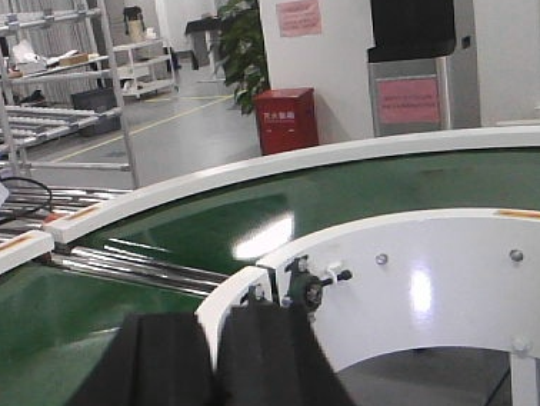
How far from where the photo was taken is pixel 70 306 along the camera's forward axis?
42.22 inches

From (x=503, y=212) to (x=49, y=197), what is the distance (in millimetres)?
1133

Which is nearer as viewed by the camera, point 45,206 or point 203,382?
point 203,382

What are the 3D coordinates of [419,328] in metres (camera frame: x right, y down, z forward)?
(0.236, 0.199, 1.156)

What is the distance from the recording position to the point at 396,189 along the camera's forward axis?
1.406m

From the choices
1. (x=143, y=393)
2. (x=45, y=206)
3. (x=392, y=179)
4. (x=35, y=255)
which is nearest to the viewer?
(x=143, y=393)

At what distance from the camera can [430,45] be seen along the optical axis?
128.41 inches

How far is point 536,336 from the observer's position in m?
1.110

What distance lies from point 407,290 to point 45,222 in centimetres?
90.2

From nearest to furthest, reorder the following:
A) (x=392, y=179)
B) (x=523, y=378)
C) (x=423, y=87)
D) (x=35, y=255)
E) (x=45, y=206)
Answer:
(x=523, y=378) < (x=35, y=255) < (x=392, y=179) < (x=45, y=206) < (x=423, y=87)

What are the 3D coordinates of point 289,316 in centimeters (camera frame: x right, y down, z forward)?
(0.3, 1.8, 11.3)

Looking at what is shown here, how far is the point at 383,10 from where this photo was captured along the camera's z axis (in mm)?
3359

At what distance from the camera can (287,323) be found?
111 mm

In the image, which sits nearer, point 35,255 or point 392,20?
point 35,255

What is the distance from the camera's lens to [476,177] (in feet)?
4.625

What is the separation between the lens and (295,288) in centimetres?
105.8

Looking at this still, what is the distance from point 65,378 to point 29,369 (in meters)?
0.065

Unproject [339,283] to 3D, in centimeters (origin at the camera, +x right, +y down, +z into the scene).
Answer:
(10.8, 12.6, 111.9)

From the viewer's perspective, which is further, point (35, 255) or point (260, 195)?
point (260, 195)

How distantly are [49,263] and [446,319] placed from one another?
2.268 ft

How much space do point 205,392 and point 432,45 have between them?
333.2cm

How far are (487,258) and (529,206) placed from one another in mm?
167

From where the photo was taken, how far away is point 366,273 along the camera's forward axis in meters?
1.139
